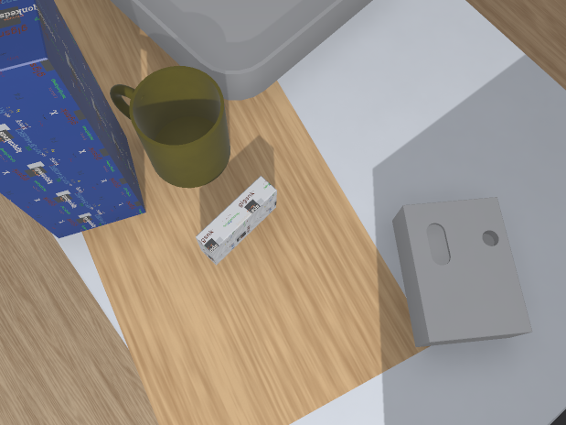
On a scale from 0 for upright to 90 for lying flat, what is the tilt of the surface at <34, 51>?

approx. 90°

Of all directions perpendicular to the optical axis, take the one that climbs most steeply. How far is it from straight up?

approx. 70°

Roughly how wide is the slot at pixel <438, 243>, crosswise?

approx. 17 mm

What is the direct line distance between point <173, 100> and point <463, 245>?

approx. 300 mm

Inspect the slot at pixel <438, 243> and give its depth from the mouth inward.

approx. 3 mm

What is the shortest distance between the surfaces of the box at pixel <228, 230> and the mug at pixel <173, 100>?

approx. 44 mm

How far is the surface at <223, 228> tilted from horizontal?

approx. 0°

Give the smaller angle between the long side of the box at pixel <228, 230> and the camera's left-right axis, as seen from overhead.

approx. 46°

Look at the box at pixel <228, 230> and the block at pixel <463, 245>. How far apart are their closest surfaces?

approx. 113 mm

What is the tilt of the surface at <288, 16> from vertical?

approx. 90°

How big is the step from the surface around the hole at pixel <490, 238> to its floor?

approx. 10 mm

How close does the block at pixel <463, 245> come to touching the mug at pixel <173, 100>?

approx. 172 mm

